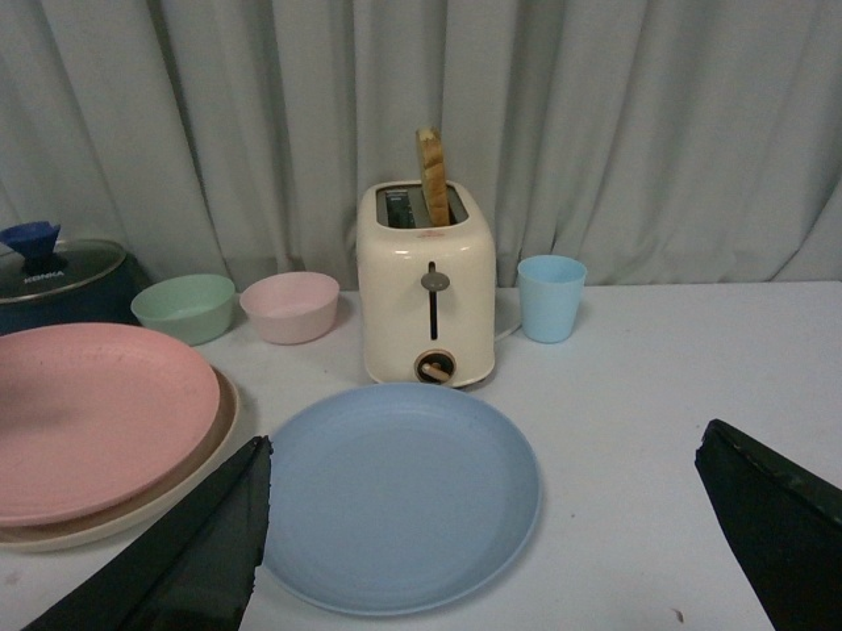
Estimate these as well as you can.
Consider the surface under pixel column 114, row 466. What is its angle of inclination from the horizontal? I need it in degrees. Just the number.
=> 5
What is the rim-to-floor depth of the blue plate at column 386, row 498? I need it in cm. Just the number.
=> 1.9
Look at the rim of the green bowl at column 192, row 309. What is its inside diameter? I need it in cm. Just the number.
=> 10.6
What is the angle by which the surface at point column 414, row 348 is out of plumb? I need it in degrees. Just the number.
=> 5
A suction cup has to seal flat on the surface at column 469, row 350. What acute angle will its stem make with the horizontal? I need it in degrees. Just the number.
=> 3
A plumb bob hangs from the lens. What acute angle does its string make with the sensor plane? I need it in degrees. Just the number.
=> 30
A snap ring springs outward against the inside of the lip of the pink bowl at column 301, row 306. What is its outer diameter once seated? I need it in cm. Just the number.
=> 10.7
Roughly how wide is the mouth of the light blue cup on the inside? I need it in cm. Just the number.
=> 6.5
